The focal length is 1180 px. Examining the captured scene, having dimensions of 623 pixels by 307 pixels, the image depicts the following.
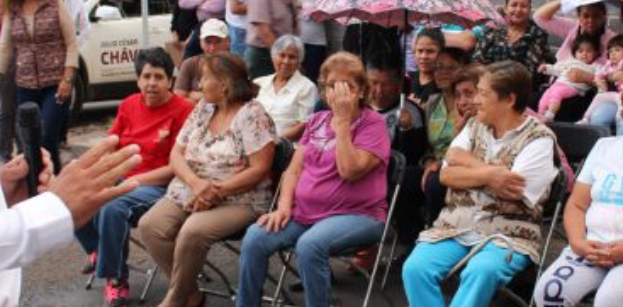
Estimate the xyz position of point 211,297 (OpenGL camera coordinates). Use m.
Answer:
(-0.55, -0.80, -6.54)

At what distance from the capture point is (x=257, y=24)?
9497mm

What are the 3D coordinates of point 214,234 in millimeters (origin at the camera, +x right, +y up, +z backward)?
(-485, -409, -5922)

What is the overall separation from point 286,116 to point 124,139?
0.96m

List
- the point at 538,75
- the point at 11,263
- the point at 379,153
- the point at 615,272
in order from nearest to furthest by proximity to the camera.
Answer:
the point at 11,263, the point at 615,272, the point at 379,153, the point at 538,75

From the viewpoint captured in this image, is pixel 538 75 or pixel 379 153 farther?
pixel 538 75

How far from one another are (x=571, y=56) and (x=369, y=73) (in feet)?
5.94

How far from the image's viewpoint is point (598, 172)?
5.04 m

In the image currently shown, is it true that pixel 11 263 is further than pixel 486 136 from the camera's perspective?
No

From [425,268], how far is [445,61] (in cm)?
196

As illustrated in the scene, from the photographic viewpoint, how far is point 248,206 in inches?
239

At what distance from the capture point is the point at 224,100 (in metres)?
6.22

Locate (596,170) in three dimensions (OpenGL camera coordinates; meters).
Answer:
(1.24, -0.07, -5.06)

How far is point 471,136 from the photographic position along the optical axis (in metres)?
5.54

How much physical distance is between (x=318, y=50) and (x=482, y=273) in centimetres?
512

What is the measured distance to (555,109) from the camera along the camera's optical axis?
24.9 ft

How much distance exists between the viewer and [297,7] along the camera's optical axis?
968 cm

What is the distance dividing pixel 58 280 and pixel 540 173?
3.00 m

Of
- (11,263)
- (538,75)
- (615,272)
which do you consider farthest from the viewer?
(538,75)

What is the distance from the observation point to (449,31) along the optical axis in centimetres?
765

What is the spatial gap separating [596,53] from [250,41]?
9.92 ft

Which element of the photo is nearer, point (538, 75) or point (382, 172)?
point (382, 172)

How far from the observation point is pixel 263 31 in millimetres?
9424
